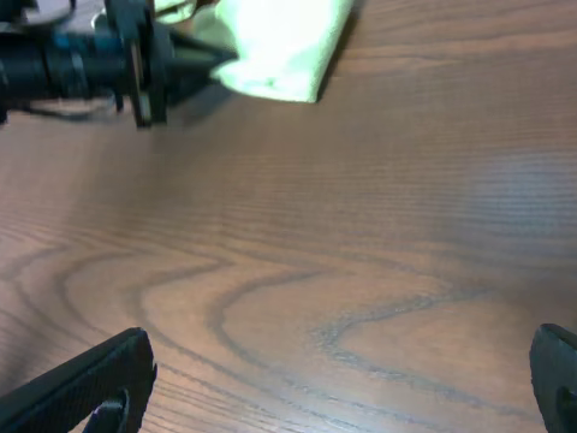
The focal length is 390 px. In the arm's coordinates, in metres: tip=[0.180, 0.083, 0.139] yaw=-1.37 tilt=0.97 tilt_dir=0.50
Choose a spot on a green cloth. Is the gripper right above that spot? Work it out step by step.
Green cloth: pixel (280, 34)
Spot straight below the gripper: (441, 392)
Error right in the image ≈ -0.103 m
Error up in the image ≈ 0.304 m
Image right, in the arm's axes = (cos(yaw), sin(yaw)) = (cos(-1.37), sin(-1.37)) = (0.199, -0.980)
Image up, in the arm's axes = (-sin(yaw), cos(yaw)) = (0.980, 0.199)
Move = error right * image right + error up * image up = -0.103 * (0.199, -0.980) + 0.304 * (0.980, 0.199) = (0.277, 0.161) m
Target = tip + move = (0.180, 0.083) + (0.277, 0.161) = (0.457, 0.244) m
Length of the move = sqrt(0.277^2 + 0.161^2) = 0.320 m
Lined up (within 0.02 m)? 0.320 >= 0.02, so no
